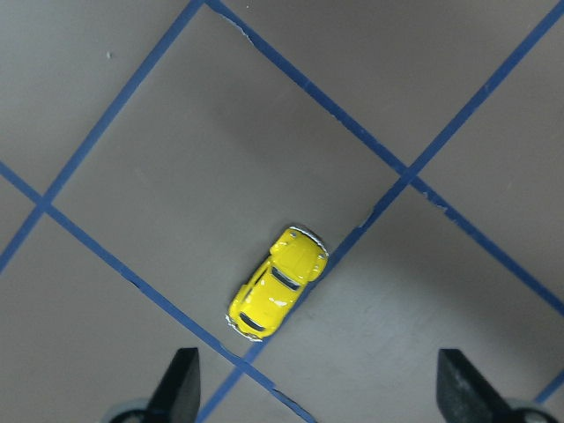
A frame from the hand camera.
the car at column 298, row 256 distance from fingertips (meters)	0.19
